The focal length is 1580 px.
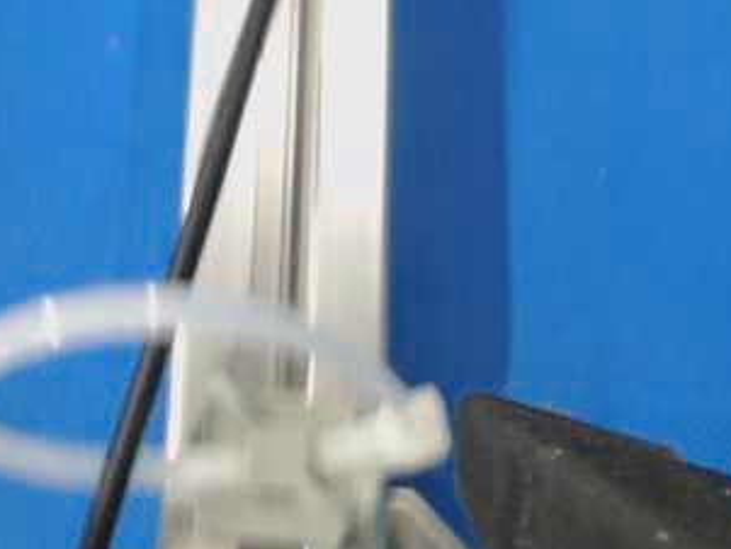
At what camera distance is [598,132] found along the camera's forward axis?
10.44 inches

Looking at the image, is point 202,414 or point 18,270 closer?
point 202,414

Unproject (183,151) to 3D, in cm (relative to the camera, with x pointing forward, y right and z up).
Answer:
(25.1, -2.9, 2.0)

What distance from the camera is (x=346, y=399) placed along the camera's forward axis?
203 mm

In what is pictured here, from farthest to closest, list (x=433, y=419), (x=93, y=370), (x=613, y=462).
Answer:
1. (x=93, y=370)
2. (x=433, y=419)
3. (x=613, y=462)

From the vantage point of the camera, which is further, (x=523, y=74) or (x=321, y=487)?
(x=523, y=74)

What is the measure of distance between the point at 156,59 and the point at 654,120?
8.3 centimetres

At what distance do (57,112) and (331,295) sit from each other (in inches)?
2.69

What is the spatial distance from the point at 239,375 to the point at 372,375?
3.2 cm

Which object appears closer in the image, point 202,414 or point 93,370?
point 202,414

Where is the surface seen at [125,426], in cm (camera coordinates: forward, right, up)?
(22.7, -3.5, -2.2)

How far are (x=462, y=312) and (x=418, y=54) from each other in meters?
0.048

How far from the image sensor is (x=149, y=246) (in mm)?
246

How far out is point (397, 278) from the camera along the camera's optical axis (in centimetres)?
24.8

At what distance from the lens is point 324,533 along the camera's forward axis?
0.194m

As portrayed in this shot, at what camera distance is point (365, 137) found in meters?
0.228

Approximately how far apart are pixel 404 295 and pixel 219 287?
0.043 meters

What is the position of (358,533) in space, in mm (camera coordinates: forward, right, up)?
(197, -1, -32)

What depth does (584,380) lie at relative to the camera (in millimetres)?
244

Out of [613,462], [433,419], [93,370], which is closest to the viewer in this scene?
[613,462]

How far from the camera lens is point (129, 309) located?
15.3 centimetres

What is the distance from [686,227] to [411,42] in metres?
0.055

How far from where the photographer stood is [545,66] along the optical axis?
270mm
